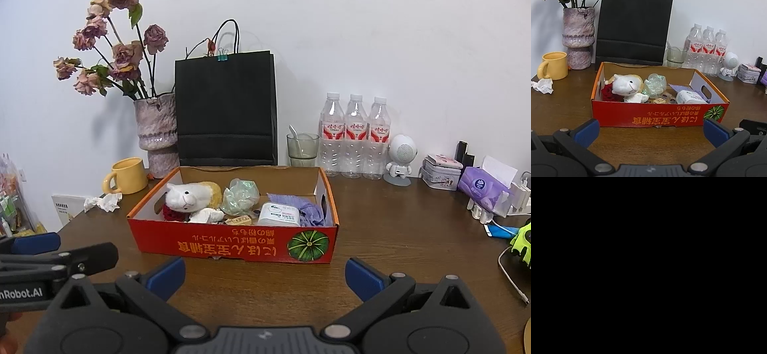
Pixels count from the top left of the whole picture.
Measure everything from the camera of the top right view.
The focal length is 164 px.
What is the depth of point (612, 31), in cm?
55.5
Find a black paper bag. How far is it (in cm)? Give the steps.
Location: (633, 27)
Edge pixels: (597, 25), (667, 35)
Size in pixels = sqrt((667 - 597)^2 + (35 - 25)^2) = 71 px
Real size ≈ 25.1 cm
Distance from the camera = focal length * real size / size in pixels = 164 * 25.1 / 71 = 58.0 cm
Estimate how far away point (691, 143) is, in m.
0.337
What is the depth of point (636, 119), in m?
0.347
